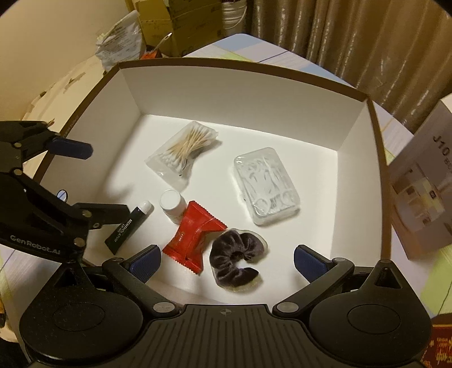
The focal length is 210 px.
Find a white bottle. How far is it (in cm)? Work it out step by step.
Pixel: (172, 205)
Edges: (163, 192), (182, 215)
Apparent span = √((182 − 163)² + (215 − 192)²) = 30 px
Actual span ≈ 3.4 cm
Depth = focal length × actual span ÷ apparent span = 210 × 3.4 ÷ 30 = 23.8 cm
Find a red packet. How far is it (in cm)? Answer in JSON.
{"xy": [195, 235], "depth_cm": 22.3}
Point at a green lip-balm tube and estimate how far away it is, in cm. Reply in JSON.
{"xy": [128, 228], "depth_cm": 24.9}
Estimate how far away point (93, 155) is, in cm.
25.3
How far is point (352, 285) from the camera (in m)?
0.076
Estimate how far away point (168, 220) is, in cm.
26.2
